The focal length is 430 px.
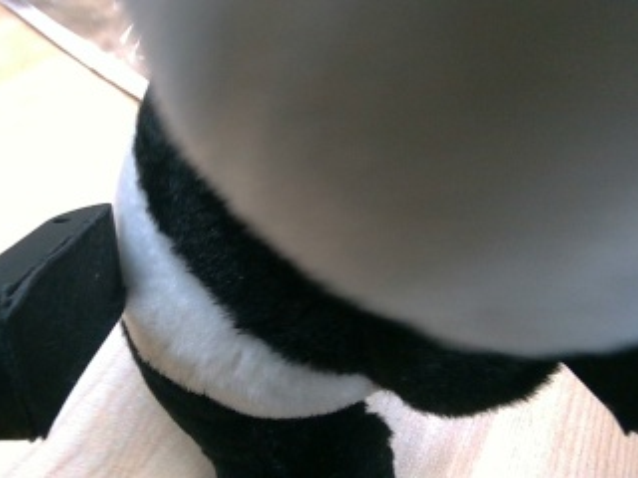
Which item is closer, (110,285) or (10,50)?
(110,285)

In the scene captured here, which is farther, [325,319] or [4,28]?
[4,28]

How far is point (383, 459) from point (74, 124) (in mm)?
197

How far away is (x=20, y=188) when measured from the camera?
6.85 inches

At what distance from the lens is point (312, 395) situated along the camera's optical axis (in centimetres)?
8.6

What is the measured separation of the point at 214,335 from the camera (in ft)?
0.27

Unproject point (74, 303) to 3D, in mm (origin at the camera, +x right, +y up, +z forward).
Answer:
(-43, -11, 73)

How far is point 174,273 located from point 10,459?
93 mm

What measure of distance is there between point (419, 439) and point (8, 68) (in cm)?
25.9

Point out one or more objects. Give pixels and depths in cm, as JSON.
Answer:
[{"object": "panda", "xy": [286, 329], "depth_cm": 7.9}]

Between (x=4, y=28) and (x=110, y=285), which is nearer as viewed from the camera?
(x=110, y=285)

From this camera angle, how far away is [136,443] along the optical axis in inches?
5.17

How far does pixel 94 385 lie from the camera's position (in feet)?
0.45

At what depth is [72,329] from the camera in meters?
0.07

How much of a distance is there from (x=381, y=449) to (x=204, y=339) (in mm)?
81

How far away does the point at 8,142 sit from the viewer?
0.19 m

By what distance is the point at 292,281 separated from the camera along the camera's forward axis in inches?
2.96

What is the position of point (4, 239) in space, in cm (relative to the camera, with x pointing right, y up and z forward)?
(-12.2, 0.0, 15.9)
